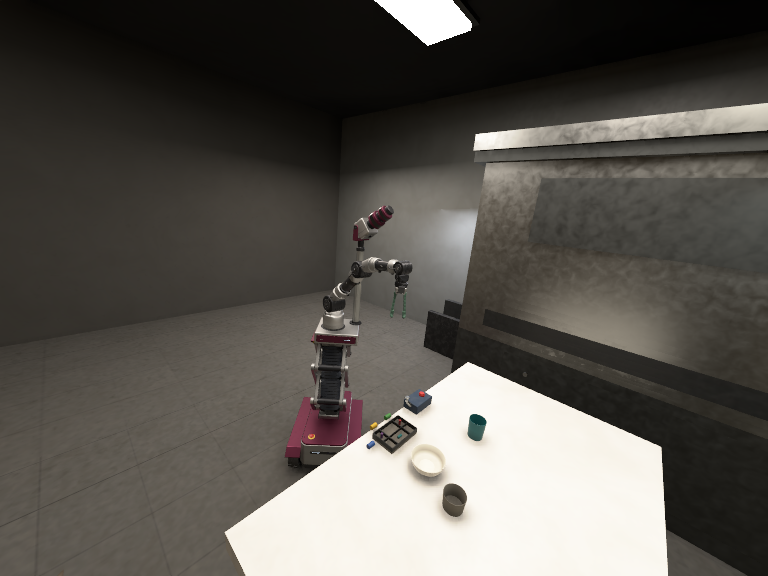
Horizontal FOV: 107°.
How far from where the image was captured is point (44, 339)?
3442 millimetres

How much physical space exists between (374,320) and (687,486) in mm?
3853

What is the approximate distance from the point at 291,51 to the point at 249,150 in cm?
175.9

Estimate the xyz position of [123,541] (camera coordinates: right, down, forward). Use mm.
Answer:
(-1414, 1376, 1558)

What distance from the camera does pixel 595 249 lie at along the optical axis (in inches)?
75.88

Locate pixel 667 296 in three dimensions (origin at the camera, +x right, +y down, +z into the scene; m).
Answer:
(1.716, 0.051, 1.738)

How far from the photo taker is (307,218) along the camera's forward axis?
222.53 inches

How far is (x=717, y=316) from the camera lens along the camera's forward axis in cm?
161.2

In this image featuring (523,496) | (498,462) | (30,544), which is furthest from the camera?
(30,544)

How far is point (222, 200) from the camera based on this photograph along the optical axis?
448.1 cm

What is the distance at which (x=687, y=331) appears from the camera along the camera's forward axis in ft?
5.579

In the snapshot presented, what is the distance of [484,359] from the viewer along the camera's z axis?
8.519 feet

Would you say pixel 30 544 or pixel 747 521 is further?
pixel 747 521

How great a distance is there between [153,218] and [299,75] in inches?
109.87

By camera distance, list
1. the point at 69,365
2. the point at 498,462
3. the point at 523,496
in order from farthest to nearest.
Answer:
the point at 69,365 → the point at 498,462 → the point at 523,496

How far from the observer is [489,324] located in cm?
252.0

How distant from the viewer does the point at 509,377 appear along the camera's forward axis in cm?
246.3

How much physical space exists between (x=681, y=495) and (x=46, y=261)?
243.14 inches

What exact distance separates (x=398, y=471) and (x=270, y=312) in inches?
167.81

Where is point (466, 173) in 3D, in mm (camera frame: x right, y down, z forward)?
(1190, -1651, 4139)

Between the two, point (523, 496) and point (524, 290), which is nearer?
point (523, 496)

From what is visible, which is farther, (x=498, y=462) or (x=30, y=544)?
(x=30, y=544)

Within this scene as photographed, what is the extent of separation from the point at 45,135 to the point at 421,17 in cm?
406.0
